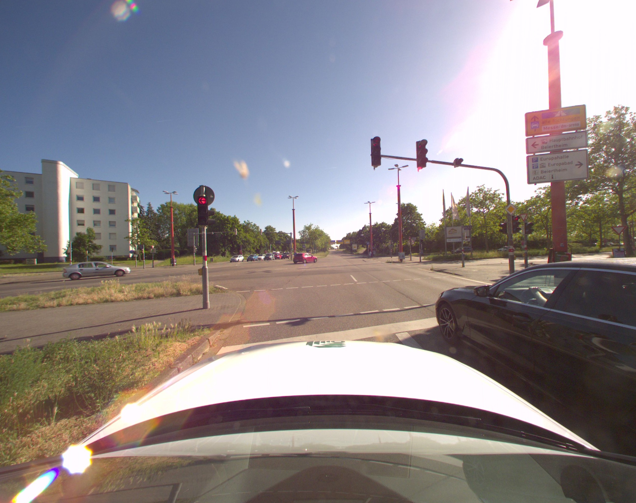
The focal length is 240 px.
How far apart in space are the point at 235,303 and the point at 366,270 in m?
13.3

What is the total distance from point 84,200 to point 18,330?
2666 inches

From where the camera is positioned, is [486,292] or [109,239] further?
[109,239]

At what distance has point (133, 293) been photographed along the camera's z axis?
9.01 m

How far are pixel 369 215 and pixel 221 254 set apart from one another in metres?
42.8

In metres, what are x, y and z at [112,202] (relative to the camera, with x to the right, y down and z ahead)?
(-49.31, -10.99, 55.90)

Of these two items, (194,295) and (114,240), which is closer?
(194,295)

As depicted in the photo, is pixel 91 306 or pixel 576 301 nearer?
pixel 576 301

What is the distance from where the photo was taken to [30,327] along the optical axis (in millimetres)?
5545

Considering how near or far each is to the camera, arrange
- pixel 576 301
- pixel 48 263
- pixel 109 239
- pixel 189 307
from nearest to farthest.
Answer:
pixel 576 301 < pixel 189 307 < pixel 48 263 < pixel 109 239

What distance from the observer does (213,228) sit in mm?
63953

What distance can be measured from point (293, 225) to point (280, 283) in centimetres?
3697

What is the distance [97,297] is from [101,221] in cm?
6318

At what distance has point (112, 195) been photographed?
182ft

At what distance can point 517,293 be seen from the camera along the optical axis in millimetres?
2976

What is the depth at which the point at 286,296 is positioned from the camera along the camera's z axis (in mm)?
8727

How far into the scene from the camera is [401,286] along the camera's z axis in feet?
33.7

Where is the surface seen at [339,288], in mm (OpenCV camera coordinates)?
(716, 1606, 10194)

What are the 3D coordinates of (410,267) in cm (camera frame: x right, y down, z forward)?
(785, 150, 2120)

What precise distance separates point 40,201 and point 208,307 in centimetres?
7121

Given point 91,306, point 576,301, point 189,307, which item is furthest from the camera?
point 91,306

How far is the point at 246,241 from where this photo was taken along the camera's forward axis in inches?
3003

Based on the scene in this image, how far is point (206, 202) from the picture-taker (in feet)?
22.0
